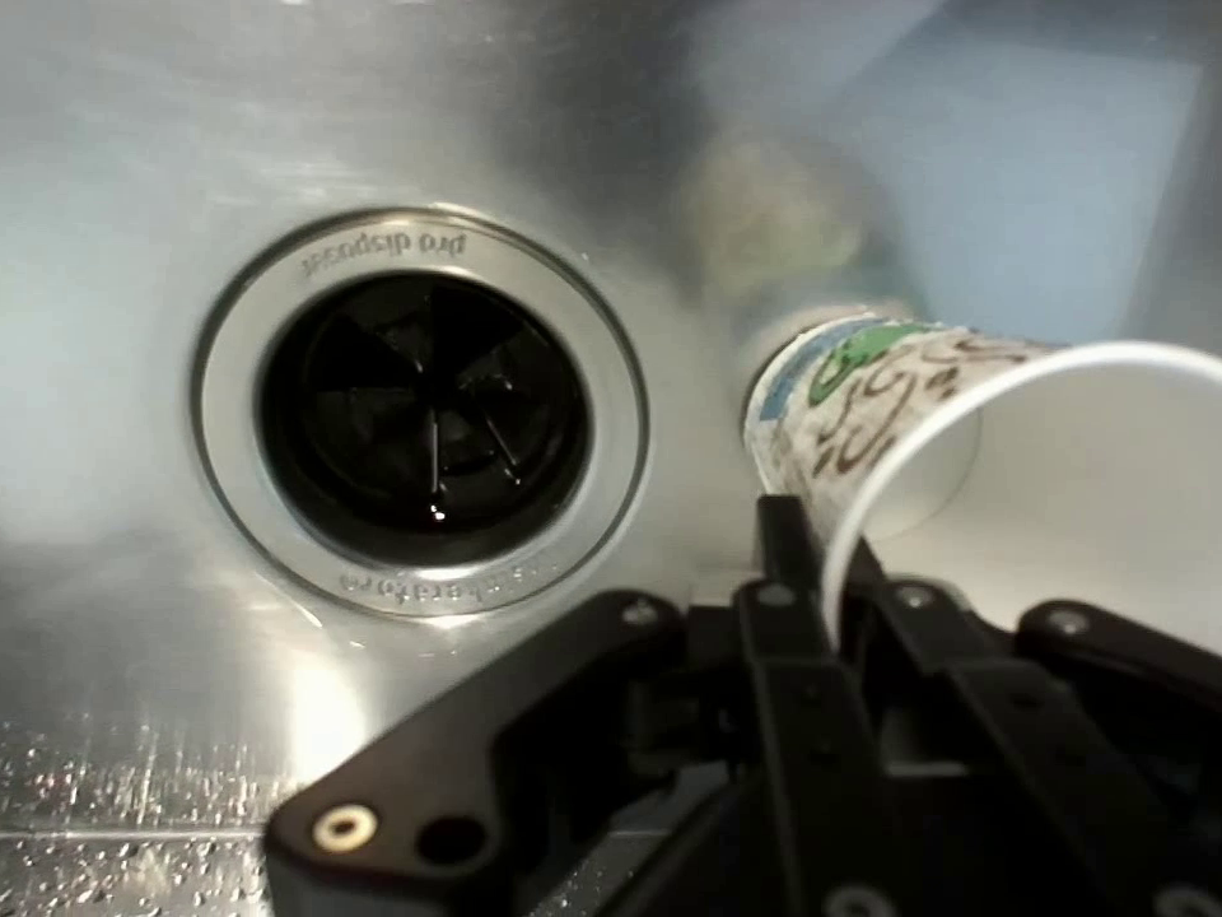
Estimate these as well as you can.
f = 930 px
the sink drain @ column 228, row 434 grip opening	12 cm
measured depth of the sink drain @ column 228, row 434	24 cm
